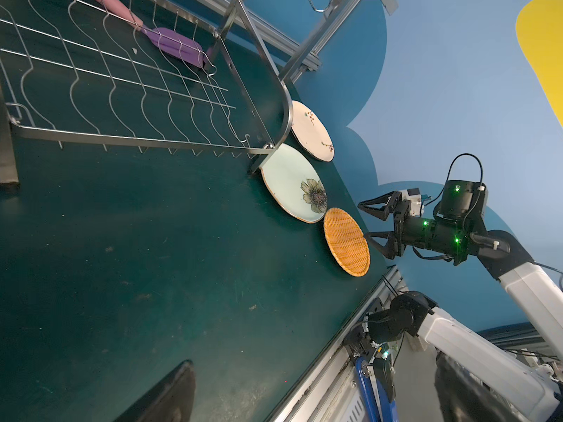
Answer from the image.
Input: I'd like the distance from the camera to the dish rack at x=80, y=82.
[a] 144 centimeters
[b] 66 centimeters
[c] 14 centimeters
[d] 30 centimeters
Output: [d]
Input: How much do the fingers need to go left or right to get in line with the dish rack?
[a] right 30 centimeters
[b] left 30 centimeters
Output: [b]
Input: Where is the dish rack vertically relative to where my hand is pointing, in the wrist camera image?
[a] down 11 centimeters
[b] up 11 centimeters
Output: [b]
